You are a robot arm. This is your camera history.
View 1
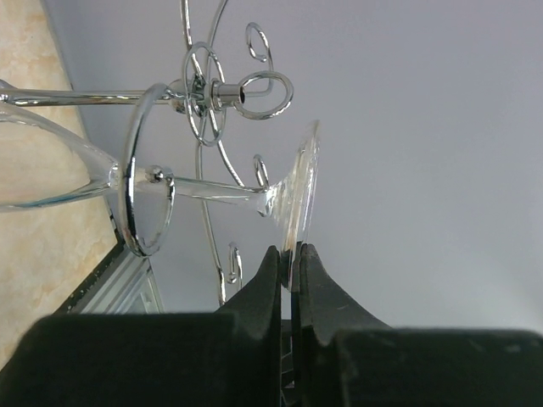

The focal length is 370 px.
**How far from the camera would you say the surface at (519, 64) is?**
48.9 centimetres

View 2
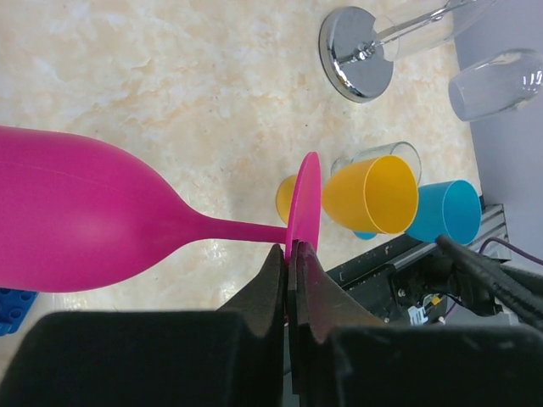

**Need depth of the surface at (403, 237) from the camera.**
64.3 centimetres

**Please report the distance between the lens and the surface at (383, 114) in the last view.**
61.3 centimetres

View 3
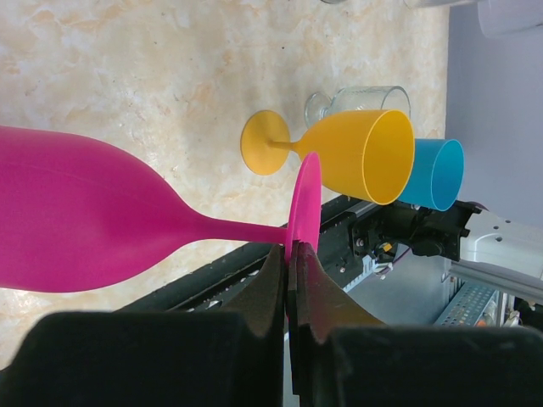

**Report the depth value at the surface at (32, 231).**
14.8 centimetres

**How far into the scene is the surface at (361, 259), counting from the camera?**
60.9 centimetres

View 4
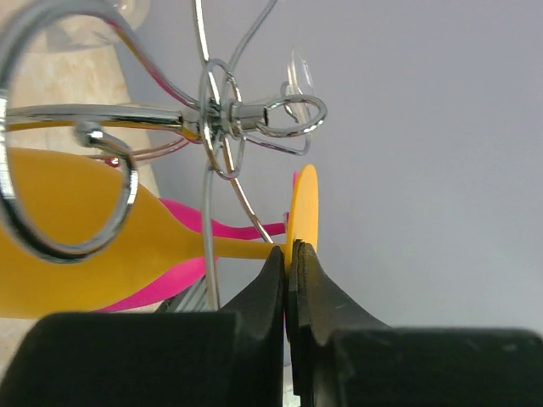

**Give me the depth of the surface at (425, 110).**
57.7 centimetres

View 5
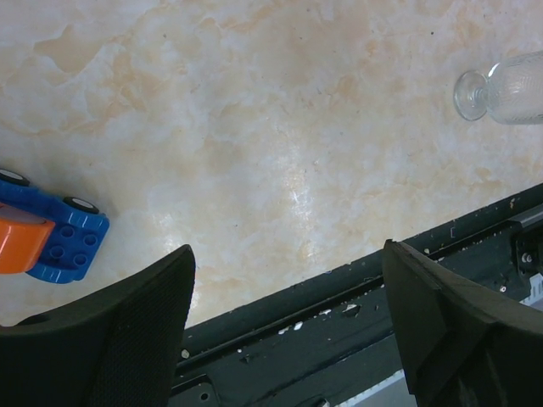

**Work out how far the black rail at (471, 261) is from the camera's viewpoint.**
44.5 centimetres

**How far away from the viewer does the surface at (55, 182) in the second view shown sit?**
15.1 centimetres

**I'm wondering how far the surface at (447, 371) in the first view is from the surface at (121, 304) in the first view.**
74.3 centimetres

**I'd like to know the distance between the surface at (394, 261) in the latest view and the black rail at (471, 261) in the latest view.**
38.1 centimetres

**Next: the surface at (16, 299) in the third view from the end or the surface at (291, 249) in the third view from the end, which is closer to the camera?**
the surface at (291, 249) in the third view from the end

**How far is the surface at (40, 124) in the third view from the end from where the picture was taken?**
28.4 centimetres

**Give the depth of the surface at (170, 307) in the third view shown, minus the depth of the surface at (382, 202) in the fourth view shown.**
-26.2 centimetres

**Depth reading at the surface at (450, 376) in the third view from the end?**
3.0 centimetres

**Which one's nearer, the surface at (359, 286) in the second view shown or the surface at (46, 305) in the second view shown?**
the surface at (46, 305) in the second view shown

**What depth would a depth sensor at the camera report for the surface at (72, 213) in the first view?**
57.3 centimetres

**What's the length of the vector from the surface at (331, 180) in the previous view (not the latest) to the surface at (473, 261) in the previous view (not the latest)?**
30.9 centimetres

